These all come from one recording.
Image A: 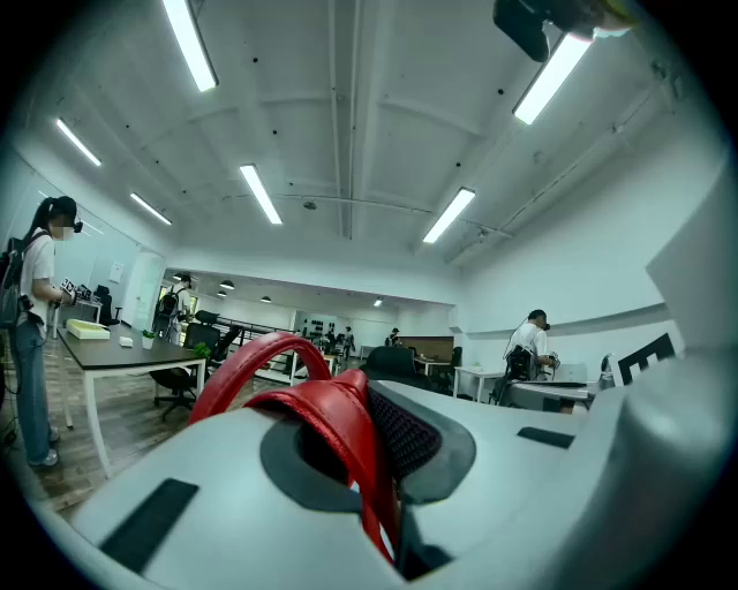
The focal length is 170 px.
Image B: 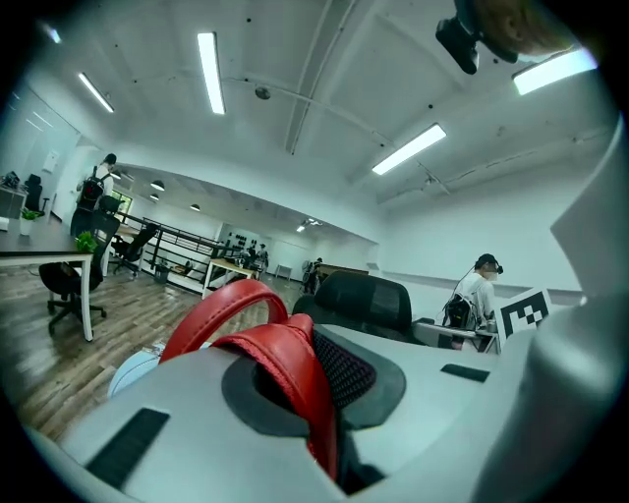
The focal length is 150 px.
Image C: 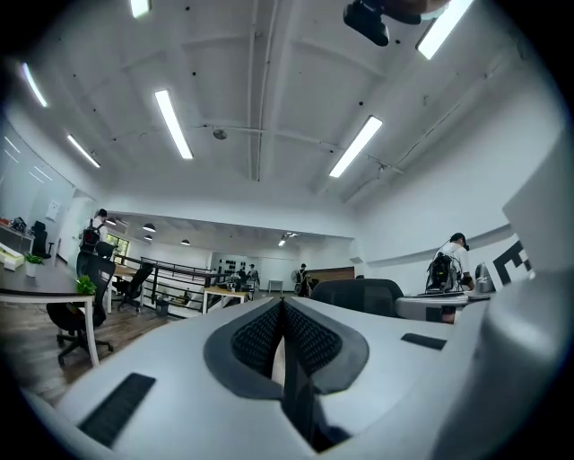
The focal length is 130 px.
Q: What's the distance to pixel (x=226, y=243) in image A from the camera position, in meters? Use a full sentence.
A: Along the camera's viewing axis, pixel (x=226, y=243) in image A is 3.78 m out.
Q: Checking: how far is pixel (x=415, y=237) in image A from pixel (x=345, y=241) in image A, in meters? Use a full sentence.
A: The actual distance between pixel (x=415, y=237) in image A and pixel (x=345, y=241) in image A is close to 1.69 m.
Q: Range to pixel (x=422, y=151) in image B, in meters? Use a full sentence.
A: From the lens, pixel (x=422, y=151) in image B is about 1.88 m away.
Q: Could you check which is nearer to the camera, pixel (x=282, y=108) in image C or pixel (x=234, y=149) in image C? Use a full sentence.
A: Checking pixel (x=282, y=108) in image C against pixel (x=234, y=149) in image C, the one with less depth is pixel (x=282, y=108) in image C.
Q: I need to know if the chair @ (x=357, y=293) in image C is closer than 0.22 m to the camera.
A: no
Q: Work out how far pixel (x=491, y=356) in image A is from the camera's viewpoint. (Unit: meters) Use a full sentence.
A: The depth at pixel (x=491, y=356) in image A is 2.85 m.
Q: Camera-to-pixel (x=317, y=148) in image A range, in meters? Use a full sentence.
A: Pixel (x=317, y=148) in image A is at a depth of 2.08 m.
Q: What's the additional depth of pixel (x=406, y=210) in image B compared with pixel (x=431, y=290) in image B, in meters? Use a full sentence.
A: Pixel (x=406, y=210) in image B is farther from the camera than pixel (x=431, y=290) in image B by 0.99 m.
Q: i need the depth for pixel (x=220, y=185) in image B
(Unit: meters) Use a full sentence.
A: The camera sees pixel (x=220, y=185) in image B at a depth of 2.62 m.
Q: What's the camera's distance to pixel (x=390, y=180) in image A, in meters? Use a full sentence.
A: Pixel (x=390, y=180) in image A is at a depth of 2.49 m.
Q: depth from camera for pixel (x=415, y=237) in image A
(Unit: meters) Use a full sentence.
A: The depth at pixel (x=415, y=237) in image A is 3.90 m.
